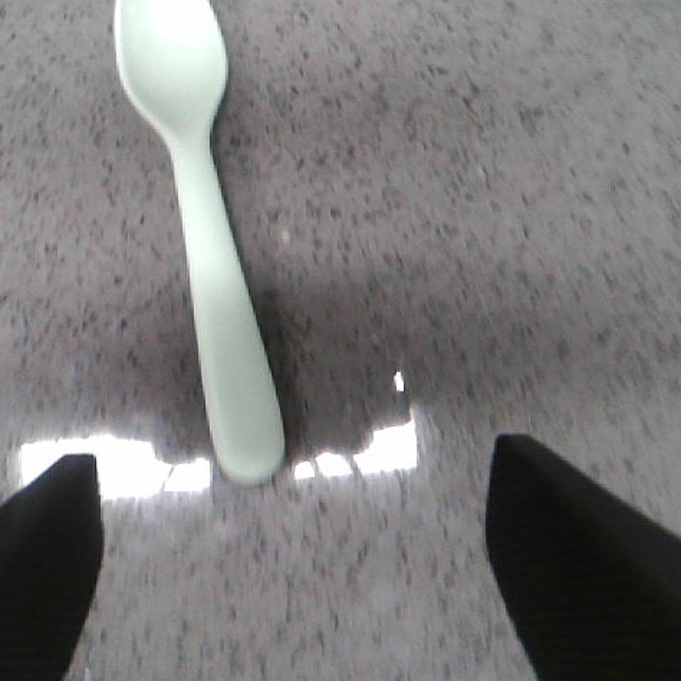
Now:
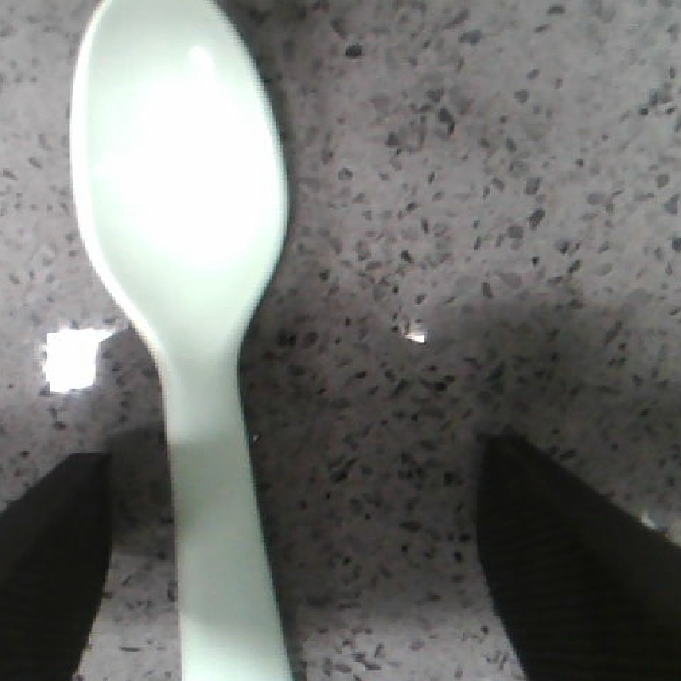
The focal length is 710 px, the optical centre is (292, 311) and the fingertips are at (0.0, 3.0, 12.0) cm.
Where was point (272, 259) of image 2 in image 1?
[222, 80]
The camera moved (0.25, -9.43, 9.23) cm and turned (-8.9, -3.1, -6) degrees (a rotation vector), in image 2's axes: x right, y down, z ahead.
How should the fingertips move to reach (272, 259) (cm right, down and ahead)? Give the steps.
Match in image 1: (222, 80)
Lens distortion: small
Corrected for the turn = (222, 80) rotated by (8.9, 3.1, 6) degrees = (289, -53)
Shift in y = -53 - 259 = -312 px
Pixels from centre = -53 - 311 = -364 px
Depth = (focal length * move down - pixels from centre * move ahead) / shift = (710 * (-9.43) - (-364) * 9.23) / (-312) = (-6695.3 - (-3359.72)) / (-312) = -3335.58 / (-312) = 10.7 cm
Right of the camera = (x - centre x) * depth / focal length = (272 - 292) * 10.7 / 710 = -0.3 cm
Down from the camera = (y - centre y) * depth / focal length = (259 - 311) * 10.7 / 710 = -0.8 cm
From the fingertips = (right, down, depth) - fingertips = (-0.3, -0.8, 10.7) - (0.0, 3.0, 12.0) = (-0.3, -3.8, -1.3) cm
If I closed now, would that point be between the fingertips? no
